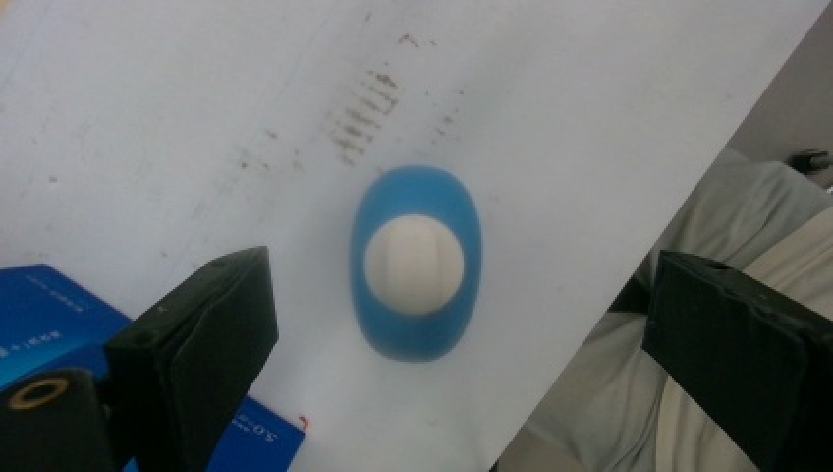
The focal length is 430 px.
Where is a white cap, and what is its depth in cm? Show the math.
Location: (413, 264)
Edges: (364, 264), (462, 264)
Size in pixels = 462 - 364 = 98 px
Real size: about 3.1 cm
Distance = focal length * real size / size in pixels = 430 * 3.1 / 98 = 13.6 cm
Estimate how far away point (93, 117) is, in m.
0.321
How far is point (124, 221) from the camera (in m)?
0.327
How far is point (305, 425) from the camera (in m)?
0.339
